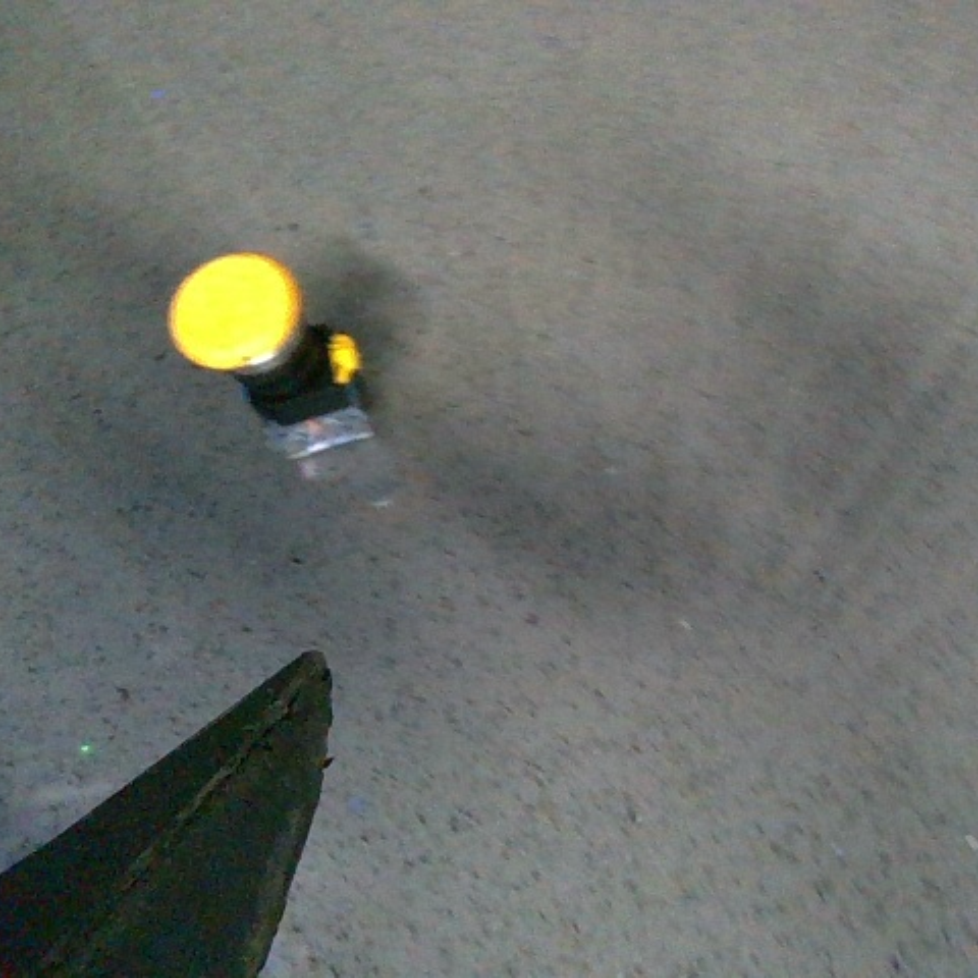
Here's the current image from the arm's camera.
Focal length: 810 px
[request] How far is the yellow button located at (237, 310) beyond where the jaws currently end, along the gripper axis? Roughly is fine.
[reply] Approximately 16 centimeters.
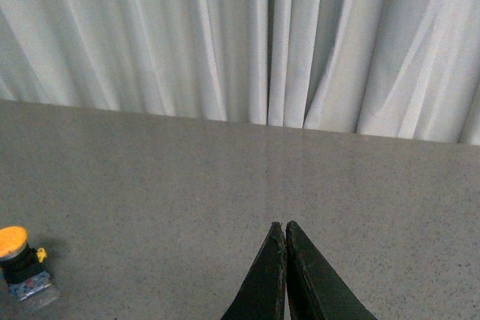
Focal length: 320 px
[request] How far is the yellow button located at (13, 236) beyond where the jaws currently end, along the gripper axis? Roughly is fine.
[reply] Approximately 15 centimeters.
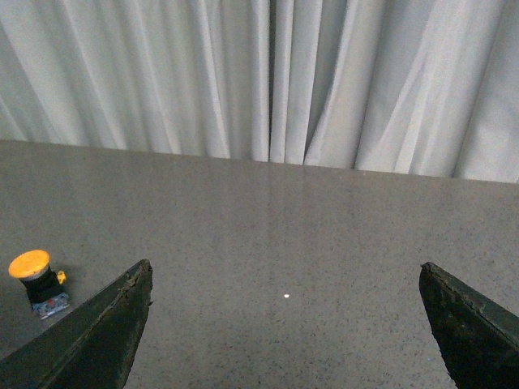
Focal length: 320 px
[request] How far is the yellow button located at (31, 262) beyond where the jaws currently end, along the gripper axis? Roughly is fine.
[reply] Approximately 18 centimeters.
